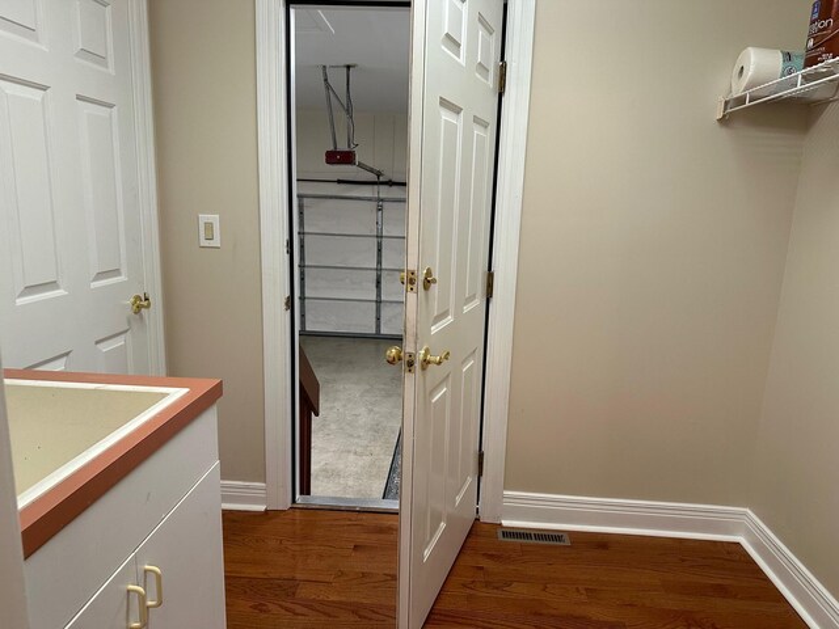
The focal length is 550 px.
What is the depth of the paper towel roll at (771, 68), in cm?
168.3
